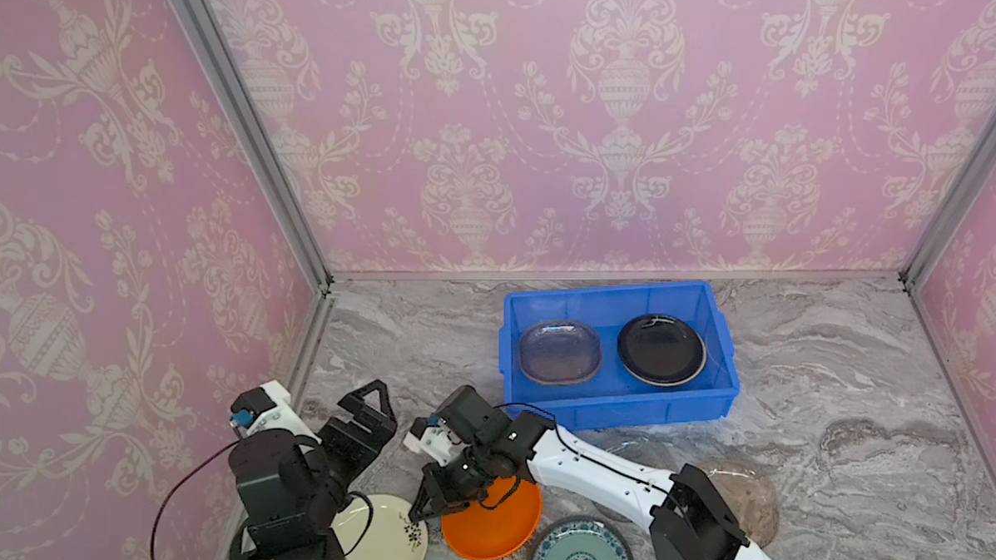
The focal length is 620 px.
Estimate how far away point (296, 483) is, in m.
0.565
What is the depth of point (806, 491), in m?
0.946
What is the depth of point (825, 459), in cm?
98.1
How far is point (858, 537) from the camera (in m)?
0.898
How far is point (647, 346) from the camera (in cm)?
108.7
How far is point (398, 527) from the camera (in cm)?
91.3
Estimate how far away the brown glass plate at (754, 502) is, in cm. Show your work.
Edge pixels: (734, 469), (773, 536)
True size ≈ 11.1 cm
Apparent size = √((773 − 734)² + (536 − 469)²) = 78 px
Distance from the camera = focal length × true size ÷ apparent size = 620 × 11.1 ÷ 78 = 88.2 cm
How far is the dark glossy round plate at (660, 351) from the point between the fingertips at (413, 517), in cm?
48.5
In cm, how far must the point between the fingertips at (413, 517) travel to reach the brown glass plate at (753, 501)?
50.9
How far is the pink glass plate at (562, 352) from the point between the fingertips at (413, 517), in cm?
36.8
